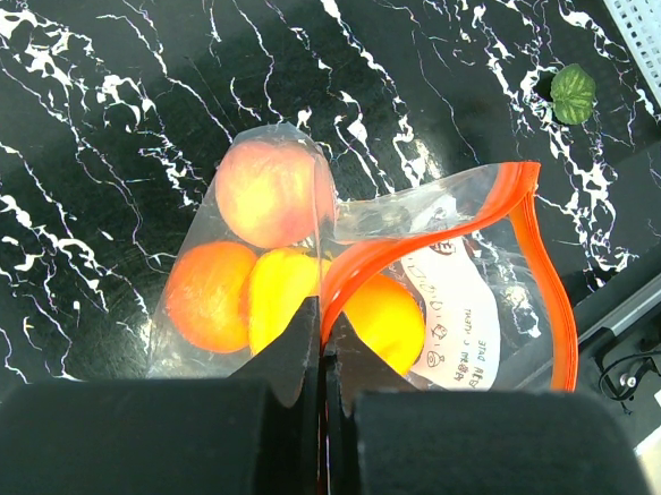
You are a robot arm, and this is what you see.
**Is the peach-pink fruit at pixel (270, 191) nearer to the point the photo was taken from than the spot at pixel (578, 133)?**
Yes.

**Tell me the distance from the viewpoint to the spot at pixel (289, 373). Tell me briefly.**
Roughly 8.2cm from the viewpoint.

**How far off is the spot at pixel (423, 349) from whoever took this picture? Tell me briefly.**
Depth: 26.3cm.

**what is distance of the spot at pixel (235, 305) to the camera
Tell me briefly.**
The spot at pixel (235, 305) sits about 30.2cm away.

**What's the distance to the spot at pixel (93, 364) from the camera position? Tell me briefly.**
Approximately 34.7cm.

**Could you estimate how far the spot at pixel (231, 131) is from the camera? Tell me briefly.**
I'd estimate 36.3cm.

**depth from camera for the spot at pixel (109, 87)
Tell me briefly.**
34.4cm, roughly.

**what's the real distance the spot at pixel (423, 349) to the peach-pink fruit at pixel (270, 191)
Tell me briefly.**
Estimated: 14.1cm.

